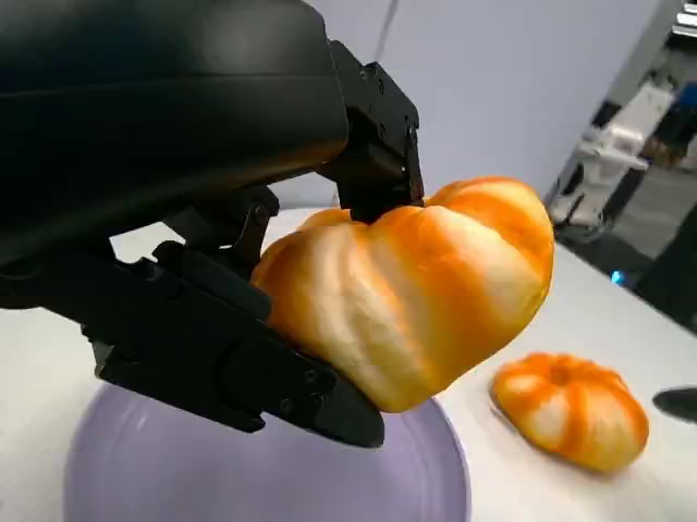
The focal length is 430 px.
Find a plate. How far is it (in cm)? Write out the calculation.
Pixel: (164, 469)
Opposite edges: (70, 452), (463, 452)
Span in the image = 463 − 70 = 393 px
Real span ≈ 19.0 cm
Distance = focal length × real span / span in the image = 430 × 19.0 / 393 = 20.8 cm
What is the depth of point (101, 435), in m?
0.202
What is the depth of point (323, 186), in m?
0.546
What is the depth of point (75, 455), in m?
0.181
